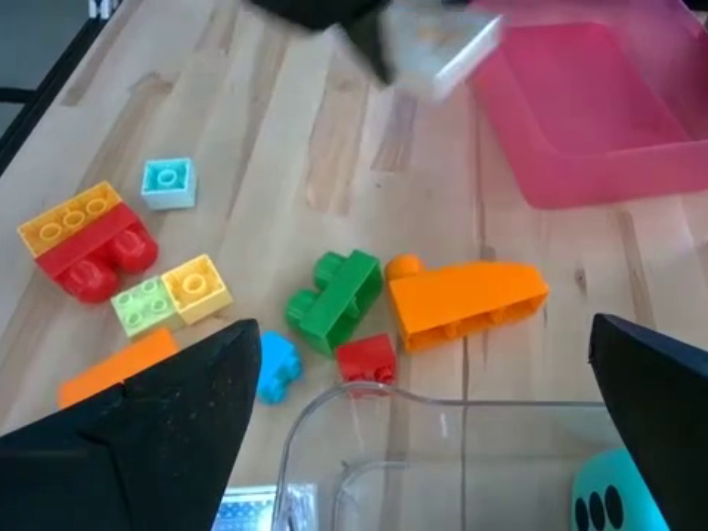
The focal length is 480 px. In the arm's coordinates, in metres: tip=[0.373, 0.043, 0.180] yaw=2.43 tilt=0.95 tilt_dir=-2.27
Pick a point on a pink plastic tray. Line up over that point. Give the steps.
Pink plastic tray: pixel (632, 115)
Going straight down, the gripper lands at: (415, 488)
Offset right in the image ≈ 0.204 m
Offset up in the image ≈ 0.310 m
Image right, in the arm's axes = (cos(yaw), sin(yaw)) = (cos(2.43), sin(2.43)) = (-0.757, 0.653)
Image up, in the arm's axes = (-sin(yaw), cos(yaw)) = (-0.653, -0.757)
Move = offset right × image right + offset up × image up = 0.204 × (-0.757, 0.653) + 0.310 × (-0.653, -0.757) = (-0.357, -0.101) m
Target = tip + move = (0.373, 0.043) + (-0.357, -0.101) = (0.016, -0.058) m
Length of the move = √((-0.357)² + (-0.101)²) = 0.371 m
Lined up already (within 0.02 m)? 0.371 ≥ 0.02, so no
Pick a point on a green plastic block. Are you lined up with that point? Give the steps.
Green plastic block: pixel (326, 311)
Going straight down, the gripper lands at: (415, 488)
Offset right in the image ≈ -0.052 m
Offset up in the image ≈ 0.091 m
Image right, in the arm's axes = (cos(yaw), sin(yaw)) = (cos(2.43), sin(2.43)) = (-0.757, 0.653)
Image up, in the arm's axes = (-sin(yaw), cos(yaw)) = (-0.653, -0.757)
Move = offset right × image right + offset up × image up = -0.052 × (-0.757, 0.653) + 0.091 × (-0.653, -0.757) = (-0.020, -0.103) m
Target = tip + move = (0.373, 0.043) + (-0.020, -0.103) = (0.353, -0.060) m
Length of the move = √((-0.020)² + (-0.103)²) = 0.105 m
Lined up (within 0.02 m)? 0.105 ≥ 0.02, so no
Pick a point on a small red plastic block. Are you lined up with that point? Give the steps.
Small red plastic block: pixel (109, 248)
Going straight down, the gripper lands at: (415, 488)
Offset right in the image ≈ -0.198 m
Offset up in the image ≈ 0.137 m
Image right, in the arm's axes = (cos(yaw), sin(yaw)) = (cos(2.43), sin(2.43)) = (-0.757, 0.653)
Image up, in the arm's axes = (-sin(yaw), cos(yaw)) = (-0.653, -0.757)
Move = offset right × image right + offset up × image up = -0.198 × (-0.757, 0.653) + 0.137 × (-0.653, -0.757) = (0.060, -0.233) m
Target = tip + move = (0.373, 0.043) + (0.060, -0.233) = (0.433, -0.190) m
Length of the move = √(0.060² + (-0.233)²) = 0.241 m
Lined up (within 0.02 m)? 0.241 ≥ 0.02, so no
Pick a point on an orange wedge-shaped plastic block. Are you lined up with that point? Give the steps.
Orange wedge-shaped plastic block: pixel (455, 301)
Going straight down, the gripper lands at: (415, 488)
Offset right in the image ≈ 0.025 m
Offset up in the image ≈ 0.100 m
Image right, in the arm's axes = (cos(yaw), sin(yaw)) = (cos(2.43), sin(2.43)) = (-0.757, 0.653)
Image up, in the arm's axes = (-sin(yaw), cos(yaw)) = (-0.653, -0.757)
Move = offset right × image right + offset up × image up = 0.025 × (-0.757, 0.653) + 0.100 × (-0.653, -0.757) = (-0.084, -0.059) m
Target = tip + move = (0.373, 0.043) + (-0.084, -0.059) = (0.289, -0.016) m
Length of the move = √((-0.084)² + (-0.059)²) = 0.103 m
Lined up (within 0.02 m)? 0.103 ≥ 0.02, so no
